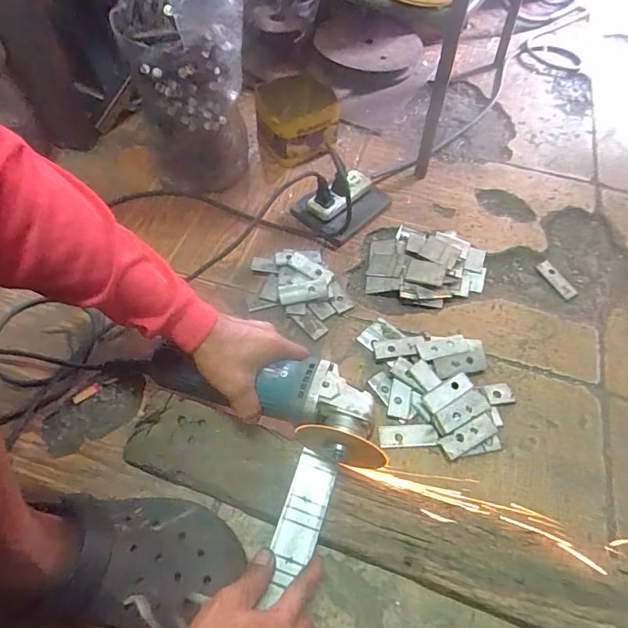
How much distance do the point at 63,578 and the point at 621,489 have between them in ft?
1.84

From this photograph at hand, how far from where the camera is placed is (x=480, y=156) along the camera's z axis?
2.694 ft

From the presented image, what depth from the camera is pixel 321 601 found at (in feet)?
1.41

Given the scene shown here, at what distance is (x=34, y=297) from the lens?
2.032 feet

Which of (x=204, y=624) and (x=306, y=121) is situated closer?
(x=204, y=624)

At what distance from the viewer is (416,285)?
2.062 feet

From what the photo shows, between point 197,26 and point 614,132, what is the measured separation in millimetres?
784

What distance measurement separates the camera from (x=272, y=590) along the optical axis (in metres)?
0.41

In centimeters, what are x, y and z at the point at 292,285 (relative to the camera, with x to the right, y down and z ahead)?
(-2.9, -3.8, 60.9)

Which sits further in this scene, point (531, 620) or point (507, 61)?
point (507, 61)

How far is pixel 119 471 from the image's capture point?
1.621ft

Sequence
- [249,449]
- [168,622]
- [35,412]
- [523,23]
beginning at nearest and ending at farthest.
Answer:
1. [168,622]
2. [249,449]
3. [35,412]
4. [523,23]

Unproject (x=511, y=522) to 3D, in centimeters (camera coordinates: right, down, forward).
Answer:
(18.9, 19.9, 43.3)

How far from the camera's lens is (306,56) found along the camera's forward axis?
93.1 centimetres

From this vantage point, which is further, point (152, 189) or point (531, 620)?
point (152, 189)

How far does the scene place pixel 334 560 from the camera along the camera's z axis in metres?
0.45

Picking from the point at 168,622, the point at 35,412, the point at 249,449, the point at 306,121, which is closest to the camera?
the point at 168,622

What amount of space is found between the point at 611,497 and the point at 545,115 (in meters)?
0.72

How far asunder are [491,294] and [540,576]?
0.36m

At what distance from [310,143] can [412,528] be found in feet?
1.93

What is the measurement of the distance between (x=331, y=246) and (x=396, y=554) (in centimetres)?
41.3

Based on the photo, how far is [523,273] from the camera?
2.215 ft

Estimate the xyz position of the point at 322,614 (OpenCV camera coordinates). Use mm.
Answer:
(8, 281, 425)
